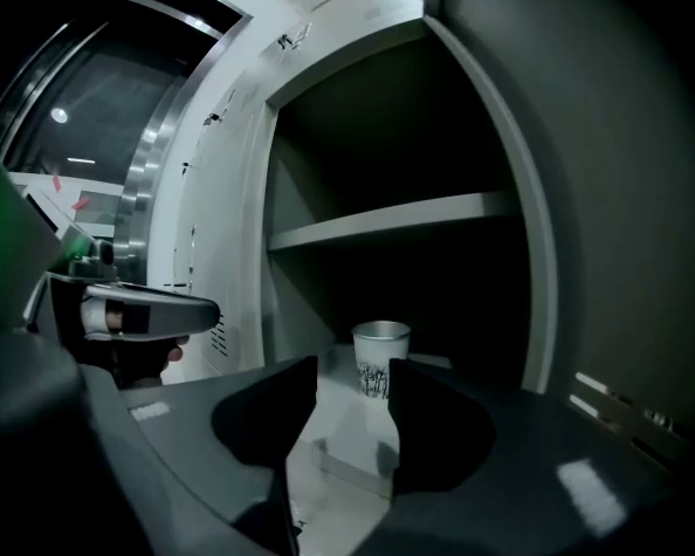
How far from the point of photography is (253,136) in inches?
7.37

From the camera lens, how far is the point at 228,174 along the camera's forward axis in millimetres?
216

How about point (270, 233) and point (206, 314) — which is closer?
point (206, 314)

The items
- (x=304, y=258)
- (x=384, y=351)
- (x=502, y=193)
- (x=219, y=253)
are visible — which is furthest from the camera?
(x=304, y=258)

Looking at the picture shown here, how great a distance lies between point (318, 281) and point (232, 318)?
17.4 cm

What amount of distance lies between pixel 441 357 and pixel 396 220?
0.916 ft

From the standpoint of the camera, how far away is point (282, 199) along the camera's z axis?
258 millimetres

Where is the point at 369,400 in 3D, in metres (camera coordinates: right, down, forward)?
(0.025, 0.147, 0.186)

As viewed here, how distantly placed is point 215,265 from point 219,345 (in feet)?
0.382

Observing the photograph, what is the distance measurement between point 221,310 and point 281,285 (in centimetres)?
9.2

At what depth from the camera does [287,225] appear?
0.269 metres

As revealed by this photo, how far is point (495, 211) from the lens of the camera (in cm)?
11.0

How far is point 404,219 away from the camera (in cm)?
15.4

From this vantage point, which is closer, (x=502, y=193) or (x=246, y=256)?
(x=502, y=193)

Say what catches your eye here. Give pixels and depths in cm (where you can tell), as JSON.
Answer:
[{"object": "thin grey shelf", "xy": [390, 224], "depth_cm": 16.2}, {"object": "dark printed band", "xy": [374, 381]}]

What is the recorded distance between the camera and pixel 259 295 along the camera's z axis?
0.195 m

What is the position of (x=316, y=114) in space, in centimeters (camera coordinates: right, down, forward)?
(-5.3, -26.7, 22.5)

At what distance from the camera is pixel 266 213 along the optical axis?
9.36 inches
